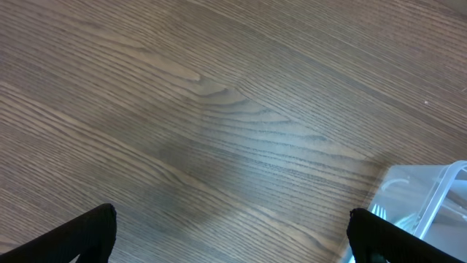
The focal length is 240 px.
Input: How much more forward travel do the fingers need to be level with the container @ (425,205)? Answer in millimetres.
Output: approx. 102 mm
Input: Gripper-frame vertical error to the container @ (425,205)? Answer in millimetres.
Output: 91 mm down
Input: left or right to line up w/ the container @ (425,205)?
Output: right
